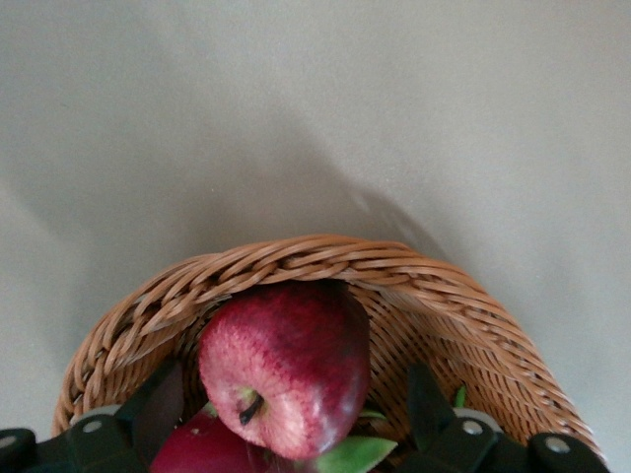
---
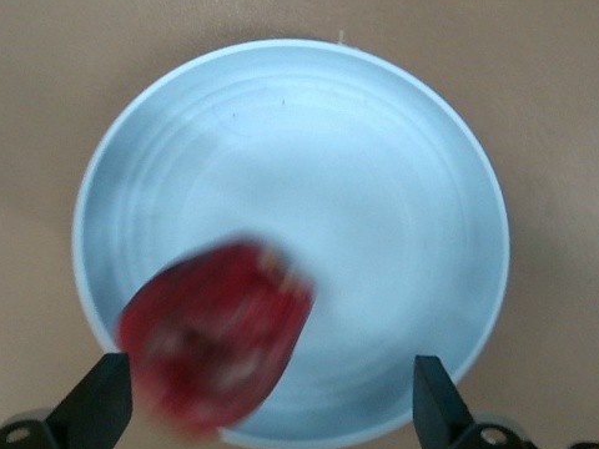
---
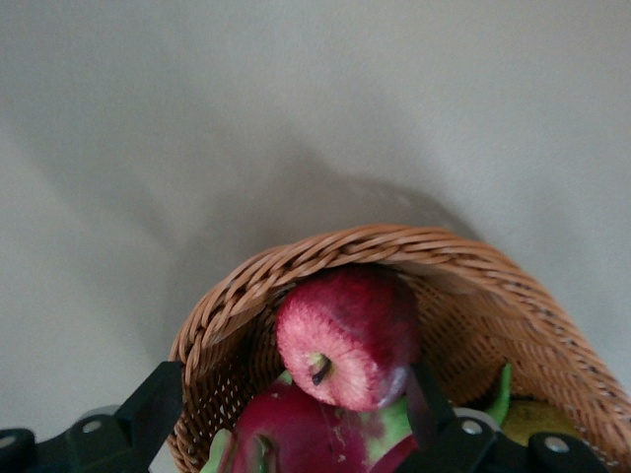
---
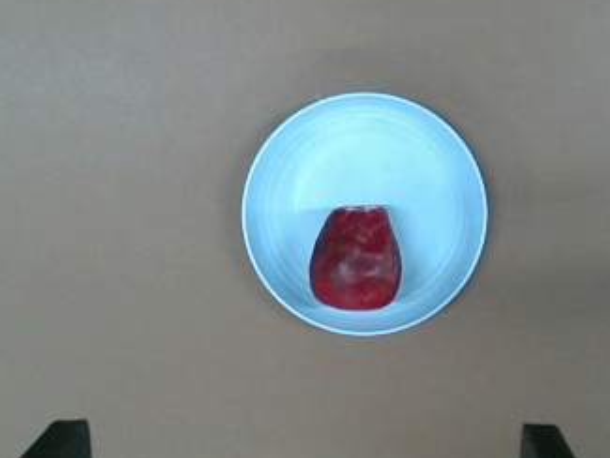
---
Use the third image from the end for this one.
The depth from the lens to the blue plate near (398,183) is 23.4 cm.
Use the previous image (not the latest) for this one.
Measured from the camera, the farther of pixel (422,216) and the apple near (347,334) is pixel (422,216).
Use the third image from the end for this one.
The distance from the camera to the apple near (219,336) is 18.6 cm.
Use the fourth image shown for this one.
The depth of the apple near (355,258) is 54.7 cm.
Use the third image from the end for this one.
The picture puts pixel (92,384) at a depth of 13.0 cm.
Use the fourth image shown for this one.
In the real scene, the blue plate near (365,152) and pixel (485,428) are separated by 26.4 cm, point to point.
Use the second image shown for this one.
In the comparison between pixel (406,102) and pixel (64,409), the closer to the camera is pixel (64,409).
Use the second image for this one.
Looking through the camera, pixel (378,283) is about 24.9 cm away.
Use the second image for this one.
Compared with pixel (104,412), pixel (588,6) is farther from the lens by 7.9 cm.
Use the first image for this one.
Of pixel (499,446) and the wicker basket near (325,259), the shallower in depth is pixel (499,446).
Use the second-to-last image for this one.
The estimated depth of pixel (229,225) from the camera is 24.3 cm.
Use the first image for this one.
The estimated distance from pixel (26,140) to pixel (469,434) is 22.4 cm.
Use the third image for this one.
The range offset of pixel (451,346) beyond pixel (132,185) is 3.6 cm.
